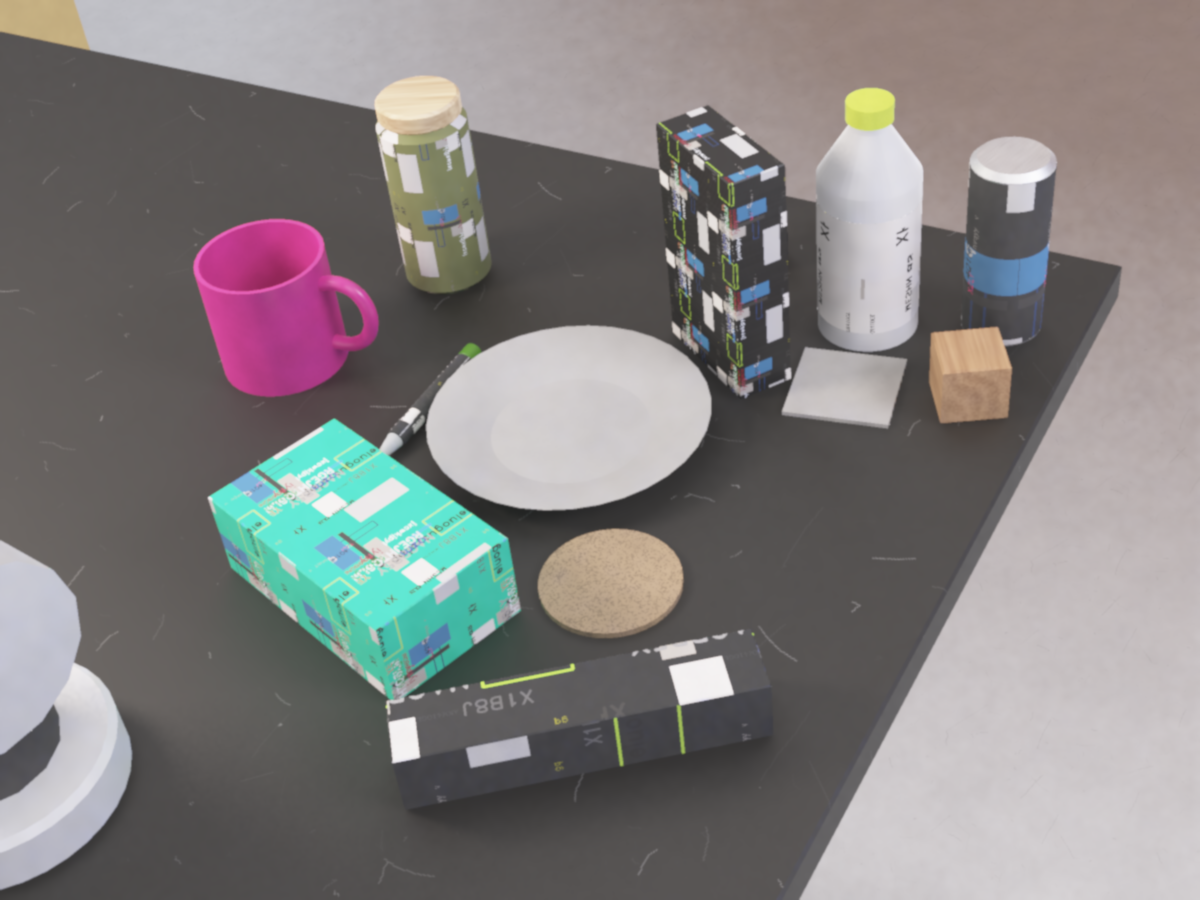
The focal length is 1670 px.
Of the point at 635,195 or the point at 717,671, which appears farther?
the point at 635,195

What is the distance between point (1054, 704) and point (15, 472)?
3.381 ft

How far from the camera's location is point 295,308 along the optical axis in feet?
3.656

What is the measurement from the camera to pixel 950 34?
2.716 meters

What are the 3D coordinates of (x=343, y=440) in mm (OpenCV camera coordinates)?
(-156, -6, 1015)

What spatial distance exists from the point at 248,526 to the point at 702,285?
0.332 m

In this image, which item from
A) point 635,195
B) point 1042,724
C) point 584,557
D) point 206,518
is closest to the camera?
point 584,557

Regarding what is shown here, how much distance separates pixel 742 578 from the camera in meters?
0.978

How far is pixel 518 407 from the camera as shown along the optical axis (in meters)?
1.112

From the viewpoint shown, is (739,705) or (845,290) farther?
(845,290)

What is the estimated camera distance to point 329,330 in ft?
3.765

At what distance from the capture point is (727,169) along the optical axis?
100.7 centimetres

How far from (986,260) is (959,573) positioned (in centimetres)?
22.2

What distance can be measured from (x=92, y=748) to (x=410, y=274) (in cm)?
46.3

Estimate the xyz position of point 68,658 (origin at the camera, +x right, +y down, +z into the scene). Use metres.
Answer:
(-0.266, 0.104, 0.836)

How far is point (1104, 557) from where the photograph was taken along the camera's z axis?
71.11 inches

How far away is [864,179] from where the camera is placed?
1.049m
